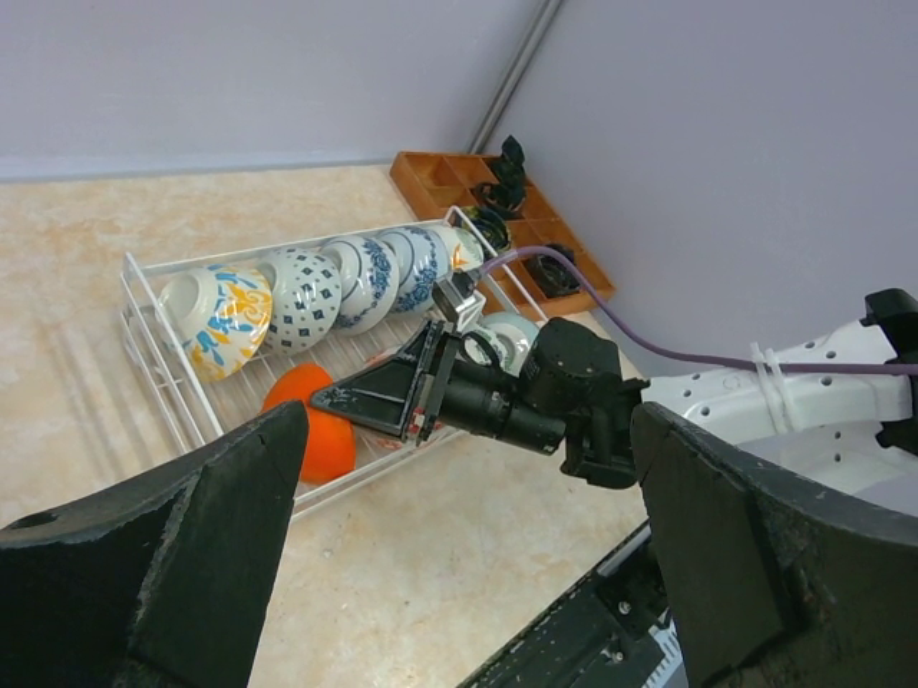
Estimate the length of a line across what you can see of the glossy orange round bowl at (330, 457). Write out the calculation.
True size ≈ 9.9 cm
Edges: (285, 374), (342, 473)
Size in the image = √((342 - 285)² + (473 - 374)²) = 114 px
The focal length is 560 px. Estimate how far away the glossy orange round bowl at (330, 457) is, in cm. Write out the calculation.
Distance = focal length · true size / size in the image = 560 · 9.9 / 114 = 48.6 cm
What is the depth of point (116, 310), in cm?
59.1
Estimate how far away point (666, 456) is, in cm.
12.3
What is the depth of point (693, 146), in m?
0.834
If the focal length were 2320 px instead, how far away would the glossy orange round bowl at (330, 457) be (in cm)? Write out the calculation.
Distance = focal length · true size / size in the image = 2320 · 9.9 / 114 = 201.5 cm
